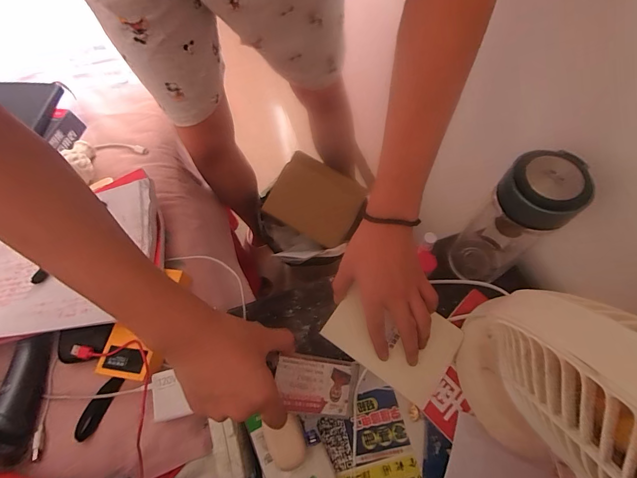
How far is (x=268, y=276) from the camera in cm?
92.0

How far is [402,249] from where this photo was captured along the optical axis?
34.1cm

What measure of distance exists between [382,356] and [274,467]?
171 mm

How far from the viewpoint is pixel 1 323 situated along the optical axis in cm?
43.6

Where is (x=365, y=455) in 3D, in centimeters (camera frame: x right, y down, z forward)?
(5.4, 25.1, 38.5)

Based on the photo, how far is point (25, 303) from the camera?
450 mm

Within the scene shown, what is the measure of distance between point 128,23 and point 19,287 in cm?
38.6

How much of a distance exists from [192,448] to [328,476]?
16.5 centimetres

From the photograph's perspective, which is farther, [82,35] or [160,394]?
[82,35]

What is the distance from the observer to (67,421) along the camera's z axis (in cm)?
41.3

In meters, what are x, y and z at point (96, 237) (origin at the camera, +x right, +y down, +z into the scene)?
(-0.165, -0.001, 0.247)

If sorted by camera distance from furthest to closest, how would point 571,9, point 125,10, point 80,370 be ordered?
point 80,370
point 125,10
point 571,9

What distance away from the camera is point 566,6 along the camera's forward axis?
1.172 feet

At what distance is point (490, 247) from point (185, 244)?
447mm

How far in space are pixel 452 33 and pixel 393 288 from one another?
23.2 cm

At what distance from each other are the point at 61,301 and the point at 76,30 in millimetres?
1424

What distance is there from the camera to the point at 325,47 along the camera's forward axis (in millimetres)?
532

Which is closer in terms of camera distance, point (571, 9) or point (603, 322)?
point (603, 322)

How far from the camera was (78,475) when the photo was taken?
0.386 m

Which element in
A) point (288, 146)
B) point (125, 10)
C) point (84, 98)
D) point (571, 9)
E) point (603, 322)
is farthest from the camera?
point (288, 146)

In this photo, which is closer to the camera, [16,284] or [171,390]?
[171,390]

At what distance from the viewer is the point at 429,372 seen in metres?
0.392

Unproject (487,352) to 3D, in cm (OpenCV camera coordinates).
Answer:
(19.6, 13.1, 38.5)
